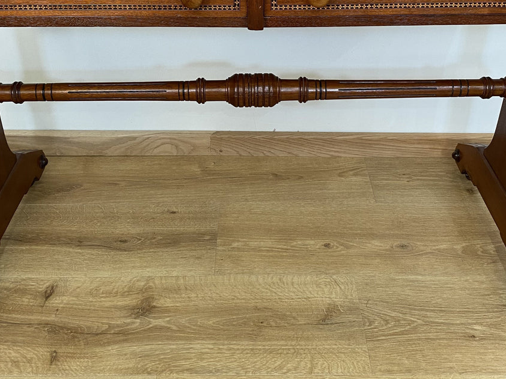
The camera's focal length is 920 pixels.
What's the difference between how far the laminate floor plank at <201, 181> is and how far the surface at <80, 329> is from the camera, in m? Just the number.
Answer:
0.32
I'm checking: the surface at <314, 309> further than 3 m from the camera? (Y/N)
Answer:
N
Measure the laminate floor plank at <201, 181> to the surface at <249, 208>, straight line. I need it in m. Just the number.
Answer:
0.12
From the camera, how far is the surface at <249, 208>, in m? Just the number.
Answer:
1.62
